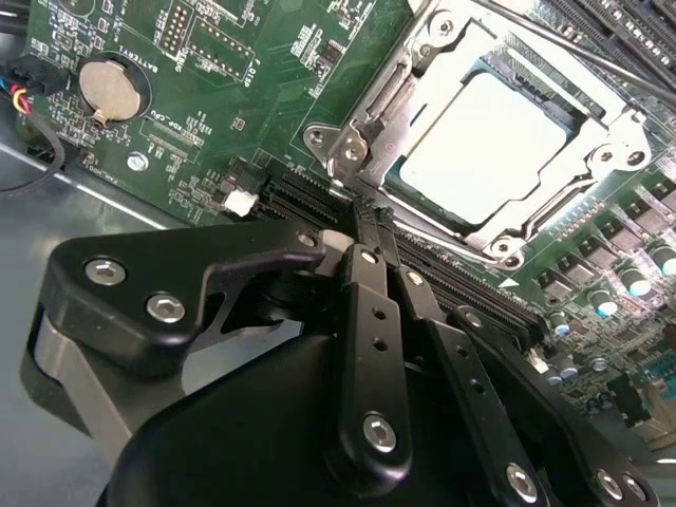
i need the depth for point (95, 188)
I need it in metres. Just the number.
0.16
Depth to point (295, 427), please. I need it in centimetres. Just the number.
7
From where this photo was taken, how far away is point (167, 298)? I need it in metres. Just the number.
0.07
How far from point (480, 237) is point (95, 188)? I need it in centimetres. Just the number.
15
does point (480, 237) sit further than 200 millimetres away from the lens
No.
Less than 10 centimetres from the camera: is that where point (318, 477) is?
Yes.
